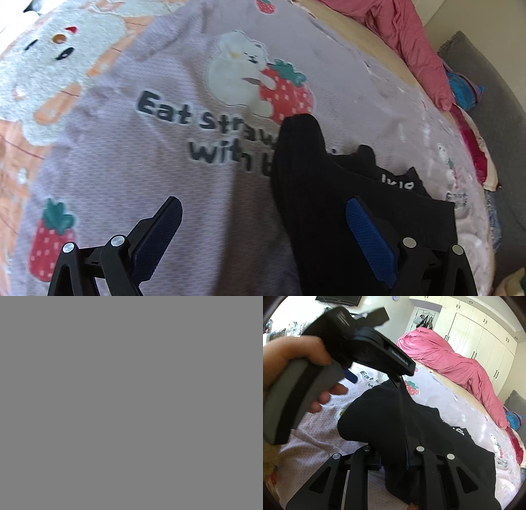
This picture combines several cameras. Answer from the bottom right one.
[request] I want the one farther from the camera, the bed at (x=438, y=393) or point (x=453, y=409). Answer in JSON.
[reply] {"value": "bed at (x=438, y=393)"}
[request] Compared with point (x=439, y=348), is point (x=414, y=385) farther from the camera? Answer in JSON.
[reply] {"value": false}
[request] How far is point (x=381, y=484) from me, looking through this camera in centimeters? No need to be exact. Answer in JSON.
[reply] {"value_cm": 10}
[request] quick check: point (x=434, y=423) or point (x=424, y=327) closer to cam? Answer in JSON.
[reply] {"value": "point (x=434, y=423)"}
